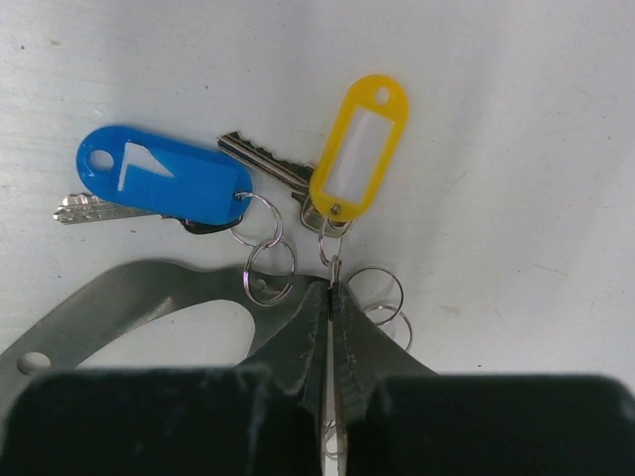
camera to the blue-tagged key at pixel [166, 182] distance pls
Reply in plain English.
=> Depth: 12.7 centimeters.
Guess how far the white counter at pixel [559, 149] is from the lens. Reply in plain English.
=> About 16.6 centimeters.
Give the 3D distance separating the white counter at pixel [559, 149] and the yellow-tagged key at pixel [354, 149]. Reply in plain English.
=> Somewhere around 8.7 centimeters.
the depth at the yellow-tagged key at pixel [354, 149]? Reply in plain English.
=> 14.2 centimeters, roughly.
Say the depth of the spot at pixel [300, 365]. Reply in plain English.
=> The depth is 8.0 centimeters.
